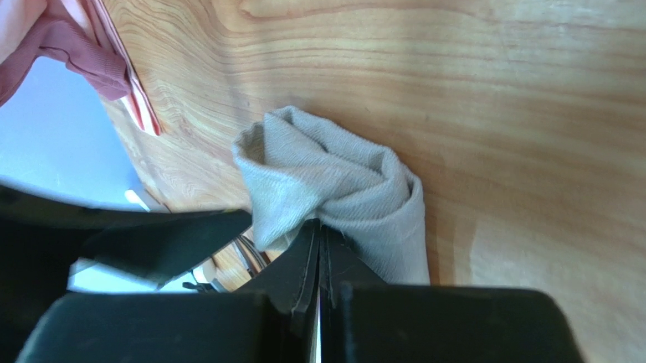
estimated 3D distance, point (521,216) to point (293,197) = 7 cm
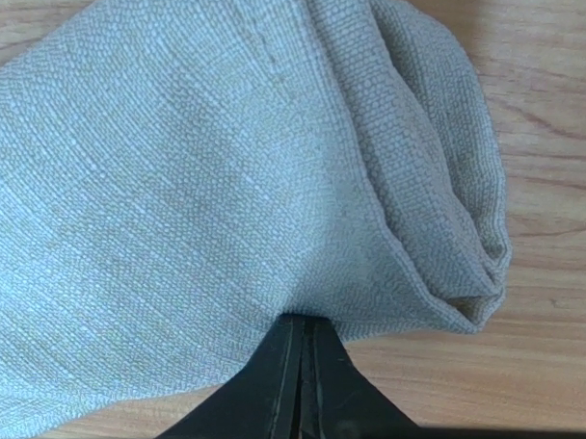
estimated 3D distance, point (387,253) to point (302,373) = 3 cm
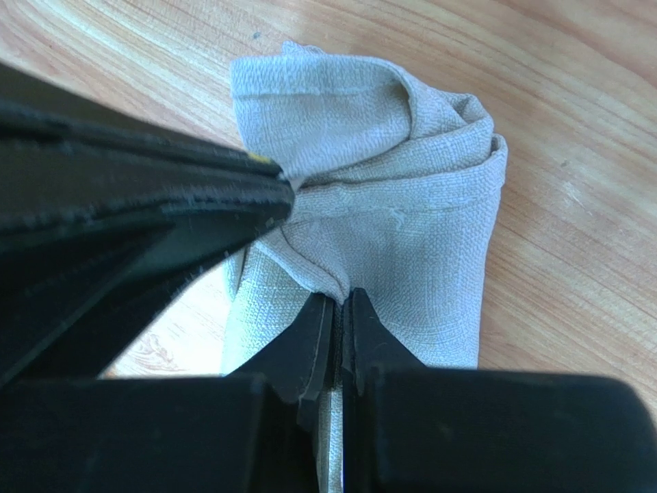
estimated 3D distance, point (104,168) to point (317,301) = 7 cm
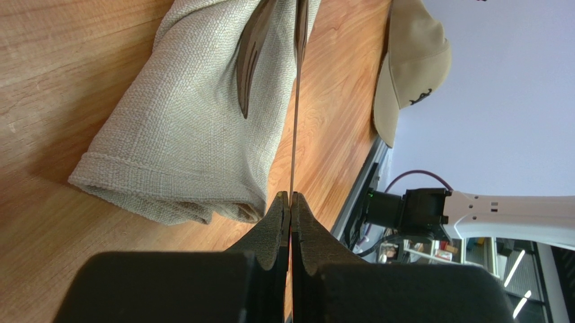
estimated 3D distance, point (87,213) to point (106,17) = 7 cm
